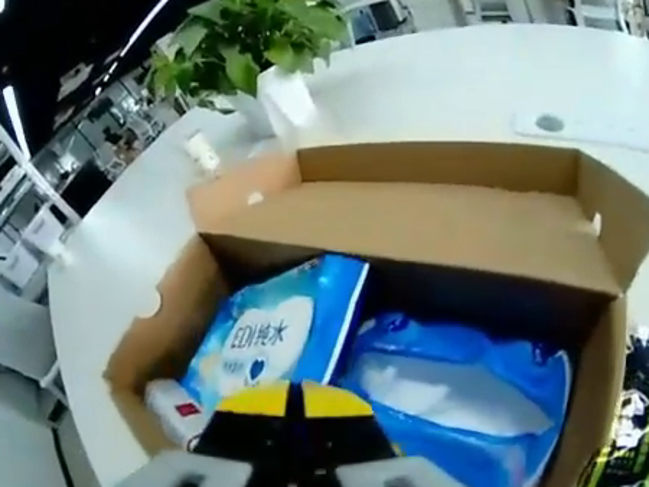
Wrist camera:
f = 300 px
- I'd like the distance from the camera to the shoe box at (426, 231).
A: 11 cm
B: 24 cm
C: 17 cm
D: 35 cm
- C: 17 cm
- I'd like the distance from the camera to the crumpled blue plastic bag at (452, 395).
A: 12 cm
B: 3 cm
C: 6 cm
- A: 12 cm
- I'd like the distance from the camera to the spot at (129, 349).
A: 19 cm
B: 13 cm
- A: 19 cm
- I'd like the distance from the camera to the spot at (395, 244).
A: 39 cm
B: 16 cm
C: 25 cm
- B: 16 cm
- I'd like the distance from the camera to the spot at (351, 87).
A: 103 cm
B: 59 cm
- B: 59 cm
- I'd like the distance from the camera to the spot at (61, 391).
A: 47 cm
B: 69 cm
- B: 69 cm
- How far off is the shoe box at (426, 231) from the crumpled blue plastic bag at (452, 395)?
A: 9 cm
B: 16 cm
- A: 9 cm
